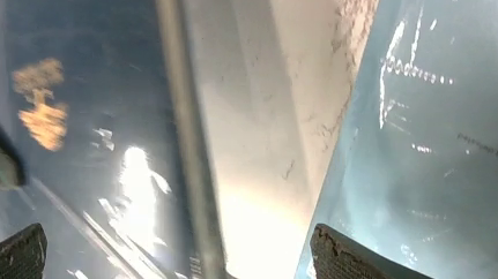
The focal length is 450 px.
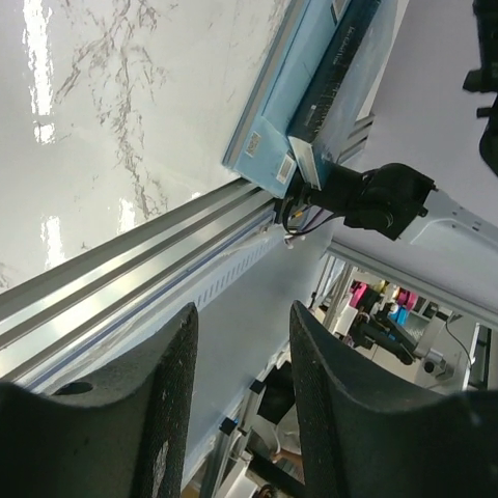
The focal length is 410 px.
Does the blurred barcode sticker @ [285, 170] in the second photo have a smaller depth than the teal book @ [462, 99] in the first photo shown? no
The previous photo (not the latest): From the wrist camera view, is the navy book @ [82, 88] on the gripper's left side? yes
